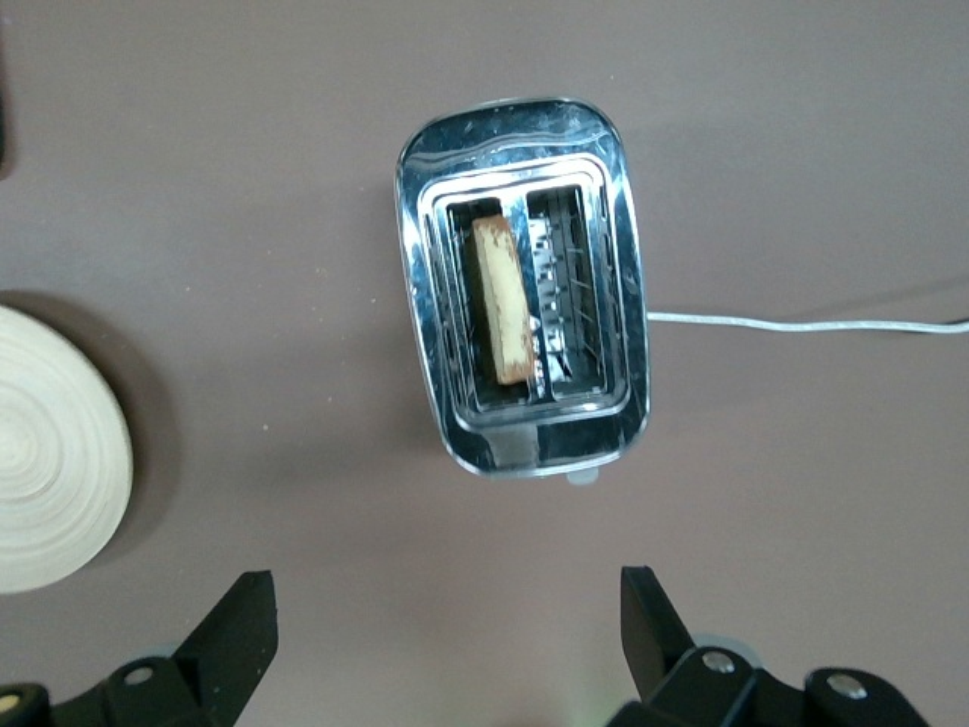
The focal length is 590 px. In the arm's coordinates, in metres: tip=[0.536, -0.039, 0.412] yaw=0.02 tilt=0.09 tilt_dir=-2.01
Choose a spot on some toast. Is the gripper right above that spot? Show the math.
Toast: pixel (501, 299)
Spot straight below the gripper: (482, 382)
Error right in the picture ~ 0.013 m
Error up in the picture ~ 0.060 m
Picture right, in the arm's axes = (cos(yaw), sin(yaw)) = (cos(0.02), sin(0.02)) = (1.000, 0.020)
Picture up, in the arm's axes = (-sin(yaw), cos(yaw)) = (-0.020, 1.000)
Move = error right * picture right + error up * picture up = 0.013 * (1.000, 0.020) + 0.060 * (-0.020, 1.000) = (0.012, 0.060) m
Target = tip + move = (0.536, -0.039) + (0.012, 0.060) = (0.548, 0.021) m
Length of the move = sqrt(0.012**2 + 0.060**2) = 0.061 m
Lined up (within 0.02 m)? 0.061 >= 0.02, so no
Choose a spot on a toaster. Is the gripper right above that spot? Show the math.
Toaster: pixel (521, 453)
Spot straight below the gripper: (482, 382)
Error right in the picture ~ 0.026 m
Error up in the picture ~ -0.048 m
Picture right, in the arm's axes = (cos(yaw), sin(yaw)) = (cos(0.02), sin(0.02)) = (1.000, 0.020)
Picture up, in the arm's axes = (-sin(yaw), cos(yaw)) = (-0.020, 1.000)
Move = error right * picture right + error up * picture up = 0.026 * (1.000, 0.020) + (-0.048) * (-0.020, 1.000) = (0.027, -0.047) m
Target = tip + move = (0.536, -0.039) + (0.027, -0.047) = (0.563, -0.086) m
Length of the move = sqrt(0.027**2 + (-0.047)**2) = 0.054 m
Lined up (within 0.02 m)? 0.054 >= 0.02, so no
